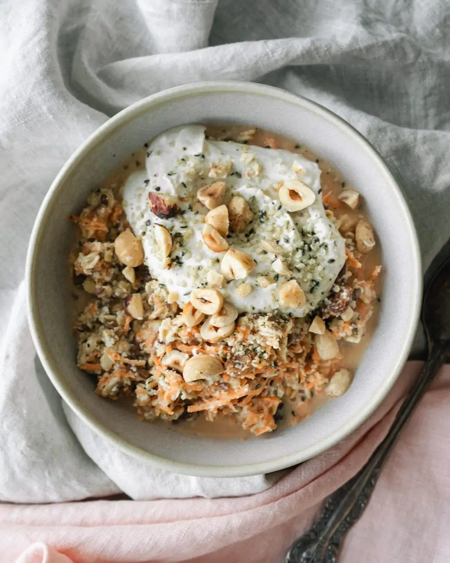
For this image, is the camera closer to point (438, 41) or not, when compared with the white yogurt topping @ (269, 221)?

no

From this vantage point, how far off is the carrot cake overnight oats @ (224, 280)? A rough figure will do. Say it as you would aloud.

thirty-two centimetres

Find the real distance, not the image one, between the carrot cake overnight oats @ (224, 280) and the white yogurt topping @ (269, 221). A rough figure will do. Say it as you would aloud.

three centimetres

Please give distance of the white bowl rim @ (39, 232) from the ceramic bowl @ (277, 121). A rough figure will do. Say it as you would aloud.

eleven centimetres

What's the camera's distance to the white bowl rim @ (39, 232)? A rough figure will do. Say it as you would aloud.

thirty-three centimetres

